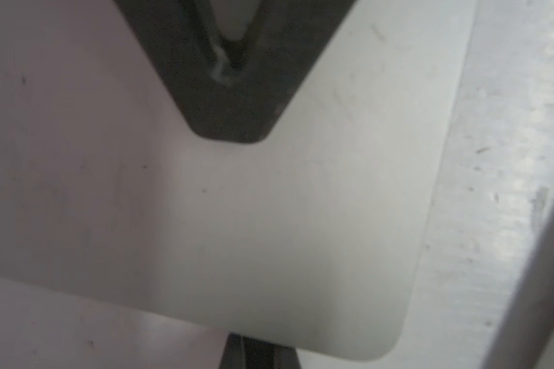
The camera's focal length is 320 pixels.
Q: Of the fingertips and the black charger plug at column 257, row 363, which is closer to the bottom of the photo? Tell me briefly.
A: The black charger plug at column 257, row 363 is closer to the bottom edge than the fingertips.
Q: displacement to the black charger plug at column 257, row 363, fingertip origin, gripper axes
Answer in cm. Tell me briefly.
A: Approximately 0.6 cm to the right, 0.4 cm down and 0.6 cm back.
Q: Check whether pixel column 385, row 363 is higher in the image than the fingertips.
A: No.
